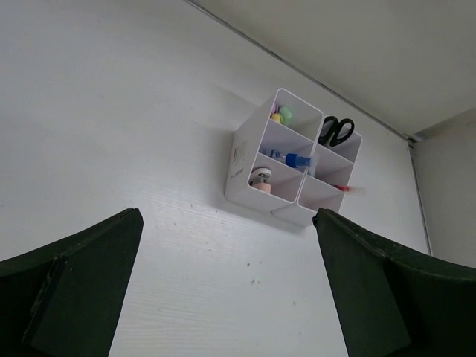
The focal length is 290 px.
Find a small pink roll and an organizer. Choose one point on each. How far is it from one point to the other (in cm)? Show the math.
Small pink roll: at (265, 187), depth ≈ 45.0 cm
Organizer: at (298, 193), depth ≈ 46.6 cm
Gap in the image plane ≈ 5.6 cm
Depth gap = 46.6 − 45.0 = 1.6 cm
Total distance = √(gap in the image plane² + depth gap²) = √(5.6² + 1.6²) = 5.8 cm
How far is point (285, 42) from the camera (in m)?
0.691
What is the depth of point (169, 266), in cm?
39.6
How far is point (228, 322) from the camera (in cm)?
41.4
